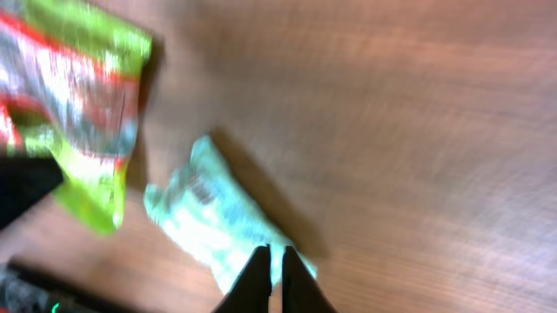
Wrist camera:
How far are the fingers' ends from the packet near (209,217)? Something like 4.5 in.
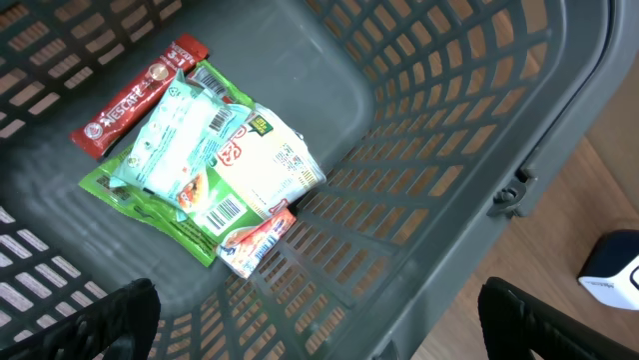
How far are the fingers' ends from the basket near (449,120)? Something like 8.0 in.
